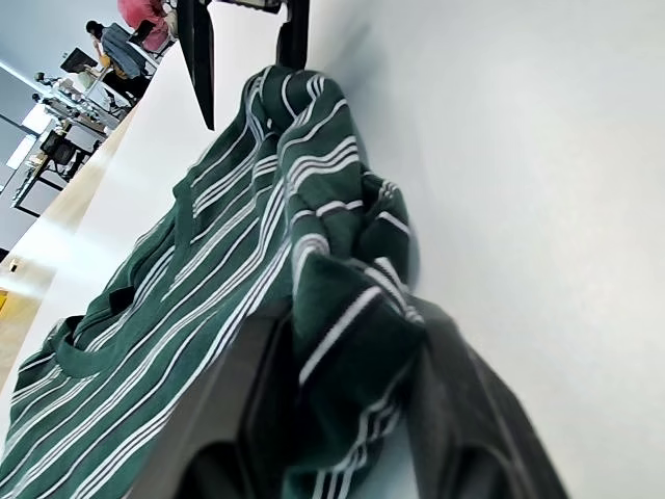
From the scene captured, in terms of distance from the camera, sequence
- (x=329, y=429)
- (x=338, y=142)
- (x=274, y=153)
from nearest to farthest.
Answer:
(x=329, y=429) < (x=338, y=142) < (x=274, y=153)

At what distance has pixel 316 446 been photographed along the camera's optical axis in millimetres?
71

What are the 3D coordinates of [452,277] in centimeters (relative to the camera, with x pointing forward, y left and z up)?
(11.1, -4.0, -0.2)

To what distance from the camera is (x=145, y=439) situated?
0.479 feet

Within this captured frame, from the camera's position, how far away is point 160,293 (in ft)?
0.729

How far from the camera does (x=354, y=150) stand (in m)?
0.139

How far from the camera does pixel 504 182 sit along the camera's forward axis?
4.54 inches

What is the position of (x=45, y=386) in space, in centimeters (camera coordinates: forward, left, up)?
(26.0, 24.5, -9.6)

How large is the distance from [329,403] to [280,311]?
0.91 inches

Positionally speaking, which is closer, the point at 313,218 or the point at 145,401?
the point at 313,218

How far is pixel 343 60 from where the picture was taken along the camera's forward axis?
224 mm

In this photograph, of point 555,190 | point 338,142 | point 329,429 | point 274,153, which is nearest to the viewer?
point 329,429

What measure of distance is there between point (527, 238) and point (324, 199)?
0.230ft

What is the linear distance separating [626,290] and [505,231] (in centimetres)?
3.6

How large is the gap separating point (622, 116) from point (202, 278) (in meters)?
0.211

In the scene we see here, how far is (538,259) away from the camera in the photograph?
9.9 centimetres

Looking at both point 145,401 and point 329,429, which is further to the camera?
point 145,401

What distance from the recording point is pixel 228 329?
5.82 inches

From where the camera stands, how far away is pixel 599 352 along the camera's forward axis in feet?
0.275

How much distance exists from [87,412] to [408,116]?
25.8cm

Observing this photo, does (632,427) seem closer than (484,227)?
Yes

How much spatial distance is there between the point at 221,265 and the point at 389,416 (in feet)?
0.483

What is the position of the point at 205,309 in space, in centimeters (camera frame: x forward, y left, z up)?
(17.9, 7.6, -2.1)
